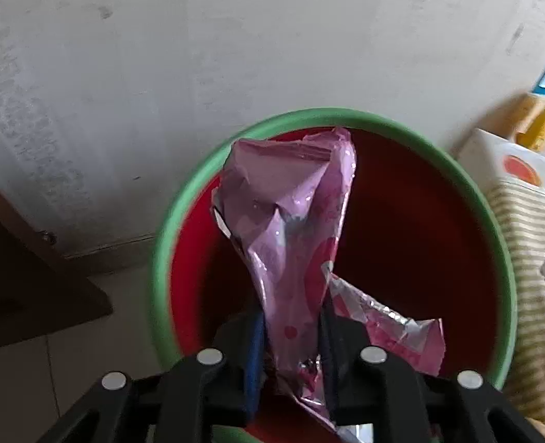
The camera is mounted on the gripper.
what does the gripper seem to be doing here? it looks like it's dropping a crumpled pink wrapper into a bin, or picking it out of one.
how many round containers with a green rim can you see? there's one.
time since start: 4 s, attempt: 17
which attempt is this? attempt 17
Say the depth of the spot at pixel (366, 206). Tell me briefly. I'd say 0.290m.
Where along the depth axis is the spot seen at (291, 243), counting from the camera? Tell me briefly. It's about 0.110m away.
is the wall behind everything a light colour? yes, it's whitish grey
distance from camera to the bin seen at (472, 201)? Tell me briefly. Estimated at 0.209m.
